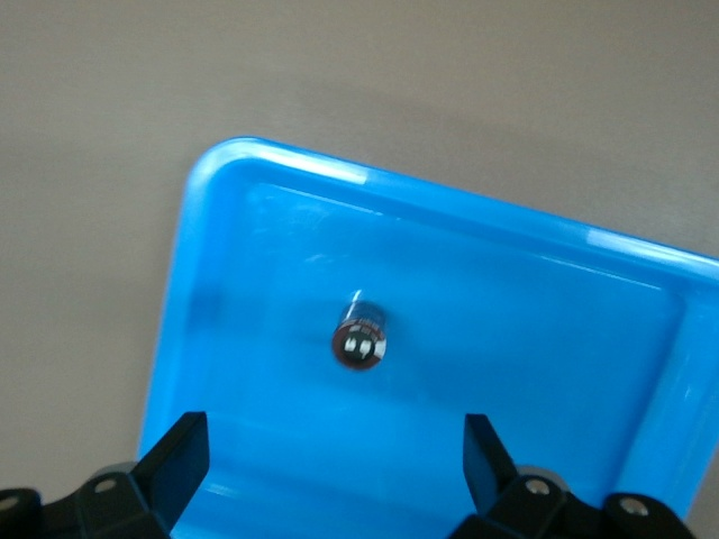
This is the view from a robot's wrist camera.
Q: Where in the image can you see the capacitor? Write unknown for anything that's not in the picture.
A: (360, 337)
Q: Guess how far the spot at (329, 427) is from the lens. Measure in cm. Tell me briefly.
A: 29.7 centimetres or so.
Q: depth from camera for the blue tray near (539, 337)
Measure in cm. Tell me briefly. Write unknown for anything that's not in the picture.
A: Looks like 28.0 centimetres.
